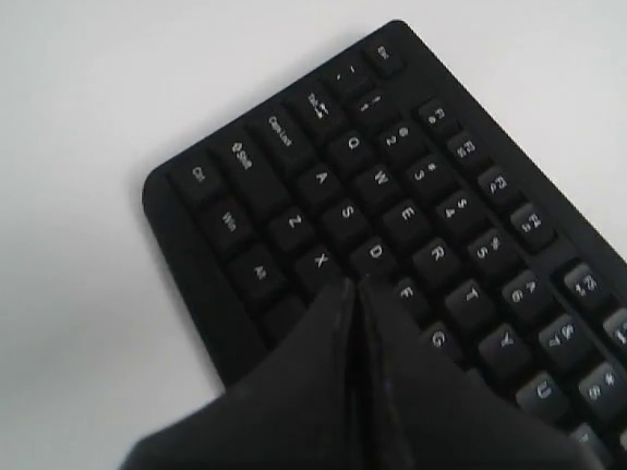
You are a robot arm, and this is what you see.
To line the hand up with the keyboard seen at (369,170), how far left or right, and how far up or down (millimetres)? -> Right 8 millimeters; up 7 millimeters.
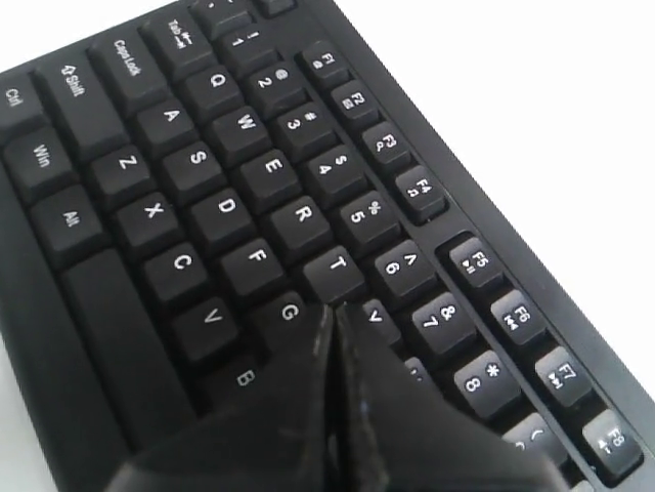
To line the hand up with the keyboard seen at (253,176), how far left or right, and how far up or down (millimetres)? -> Left 24 millimeters; up 33 millimeters.
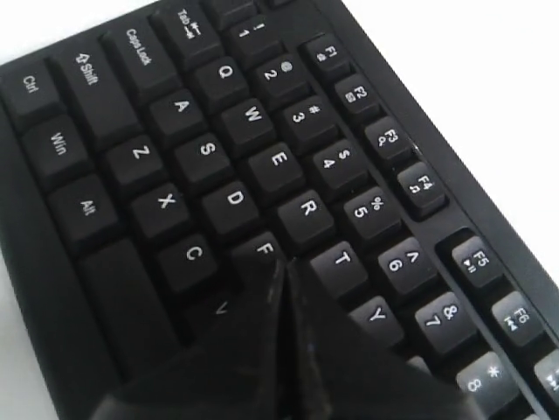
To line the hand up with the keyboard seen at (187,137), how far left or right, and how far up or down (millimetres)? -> Left 31 millimeters; up 41 millimeters.
